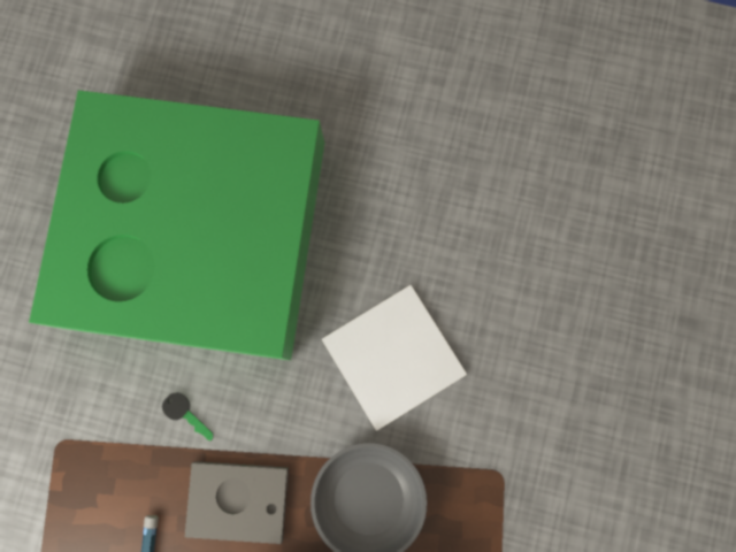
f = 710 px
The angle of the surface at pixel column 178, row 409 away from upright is 89 deg.
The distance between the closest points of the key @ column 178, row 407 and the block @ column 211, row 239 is 3.8 centimetres.
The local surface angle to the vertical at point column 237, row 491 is 90 deg.
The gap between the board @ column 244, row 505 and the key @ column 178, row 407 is 1.7 centimetres.
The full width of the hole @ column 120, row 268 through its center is 5.1 centimetres.
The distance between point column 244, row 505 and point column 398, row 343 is 17.5 centimetres.
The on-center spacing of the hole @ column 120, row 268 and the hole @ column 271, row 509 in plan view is 21.3 centimetres.
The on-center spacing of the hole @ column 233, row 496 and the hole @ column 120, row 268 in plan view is 19.1 centimetres.
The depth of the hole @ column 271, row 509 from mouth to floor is 0.5 centimetres.
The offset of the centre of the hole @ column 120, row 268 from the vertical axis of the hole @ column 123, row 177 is 7.1 centimetres.
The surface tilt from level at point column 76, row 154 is 0 deg.
